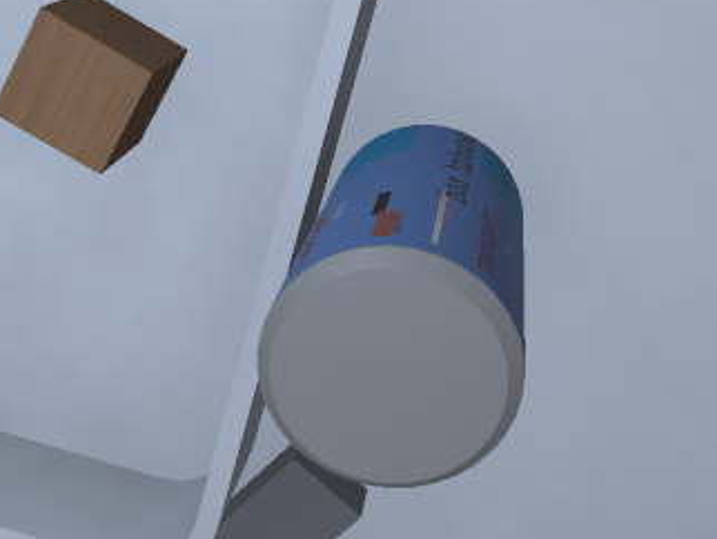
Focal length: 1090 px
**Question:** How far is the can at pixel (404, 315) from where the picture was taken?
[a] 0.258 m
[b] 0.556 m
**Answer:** a

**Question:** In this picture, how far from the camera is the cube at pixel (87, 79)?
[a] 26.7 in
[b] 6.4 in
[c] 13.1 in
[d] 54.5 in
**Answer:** c

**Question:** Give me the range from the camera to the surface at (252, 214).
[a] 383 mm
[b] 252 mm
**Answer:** a

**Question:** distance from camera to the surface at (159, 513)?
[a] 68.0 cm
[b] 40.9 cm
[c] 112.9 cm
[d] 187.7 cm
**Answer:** b

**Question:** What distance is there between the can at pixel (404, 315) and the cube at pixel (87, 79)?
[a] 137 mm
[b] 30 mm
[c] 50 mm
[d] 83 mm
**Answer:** a

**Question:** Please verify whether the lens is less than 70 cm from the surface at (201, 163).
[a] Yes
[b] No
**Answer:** a

